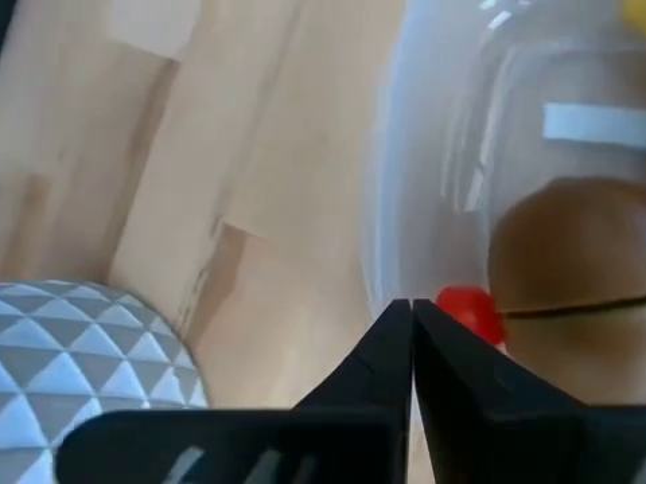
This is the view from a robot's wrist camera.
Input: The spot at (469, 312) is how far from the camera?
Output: ~5in
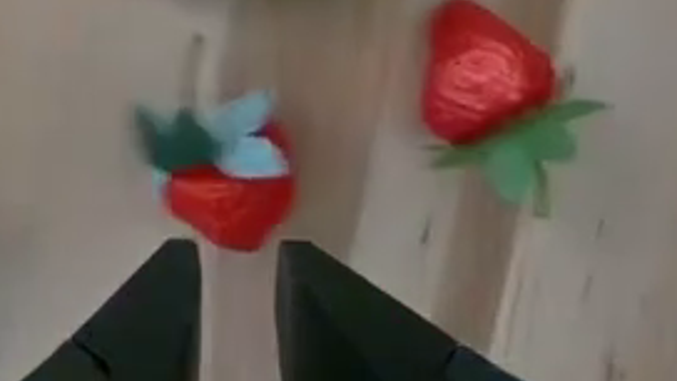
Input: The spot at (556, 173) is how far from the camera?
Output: ~9in
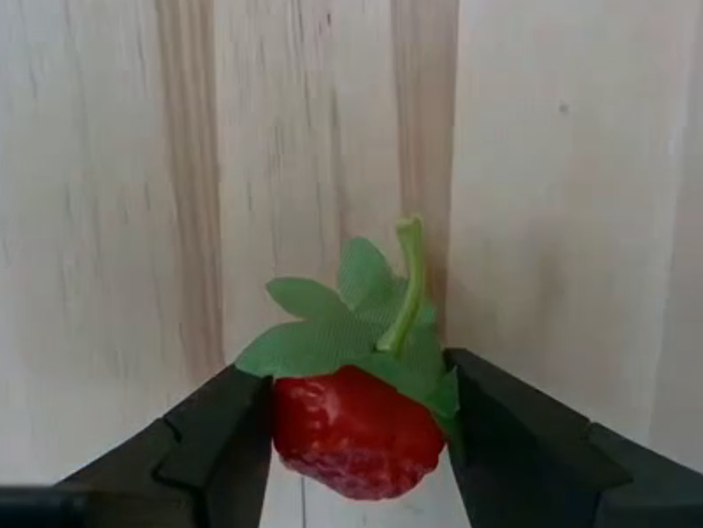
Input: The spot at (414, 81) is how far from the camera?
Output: ~4in
